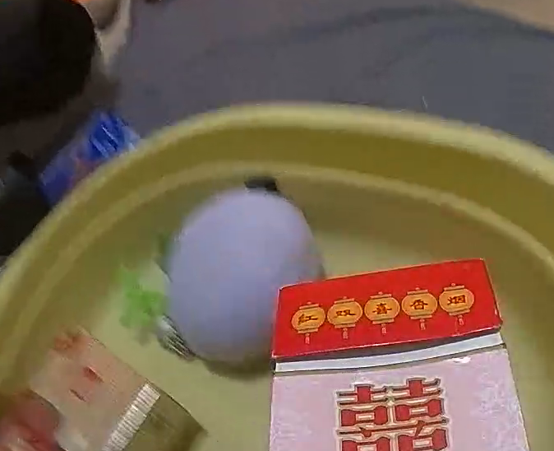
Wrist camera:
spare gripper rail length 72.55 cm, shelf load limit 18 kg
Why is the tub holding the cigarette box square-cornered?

It isn't square-cornered, the tub's visible rim is curved.

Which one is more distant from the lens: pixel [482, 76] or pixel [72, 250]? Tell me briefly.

It's pixel [482, 76].

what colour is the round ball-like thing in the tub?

pale purple

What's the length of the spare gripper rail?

The spare gripper rail is 72.55 cm long.

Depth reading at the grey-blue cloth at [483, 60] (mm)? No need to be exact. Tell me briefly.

Approximately 311 mm.

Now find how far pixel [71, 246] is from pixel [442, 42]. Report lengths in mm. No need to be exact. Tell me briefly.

The distance is about 270 mm.

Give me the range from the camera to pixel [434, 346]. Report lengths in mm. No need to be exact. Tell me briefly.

It's 108 mm away.

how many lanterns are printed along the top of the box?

There are five lanterns printed on it.

